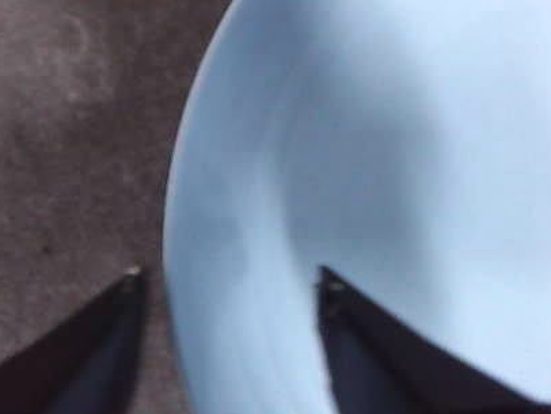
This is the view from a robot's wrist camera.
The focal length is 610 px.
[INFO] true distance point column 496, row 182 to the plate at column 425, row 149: 2 cm
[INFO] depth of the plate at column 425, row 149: 16 cm
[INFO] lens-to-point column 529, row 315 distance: 16 cm
